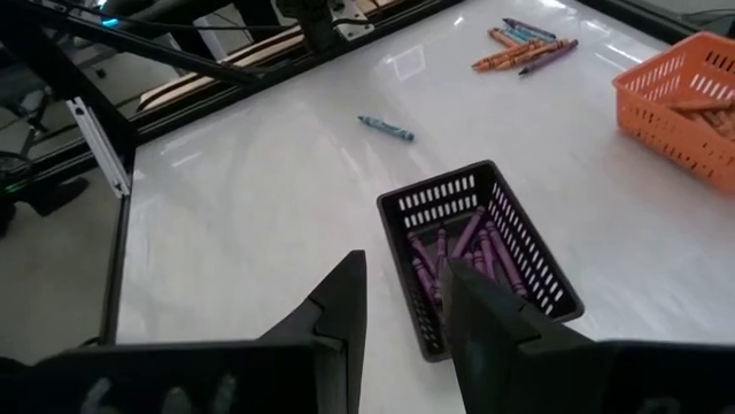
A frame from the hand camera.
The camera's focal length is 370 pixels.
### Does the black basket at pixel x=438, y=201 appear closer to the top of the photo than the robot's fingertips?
yes

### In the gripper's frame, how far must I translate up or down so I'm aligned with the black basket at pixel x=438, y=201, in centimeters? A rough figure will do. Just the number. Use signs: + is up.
-6

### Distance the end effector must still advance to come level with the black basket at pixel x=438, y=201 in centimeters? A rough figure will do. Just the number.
24

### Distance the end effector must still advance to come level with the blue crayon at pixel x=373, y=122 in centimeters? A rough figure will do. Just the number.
41

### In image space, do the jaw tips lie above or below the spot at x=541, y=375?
above

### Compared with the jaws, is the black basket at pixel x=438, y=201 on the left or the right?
right

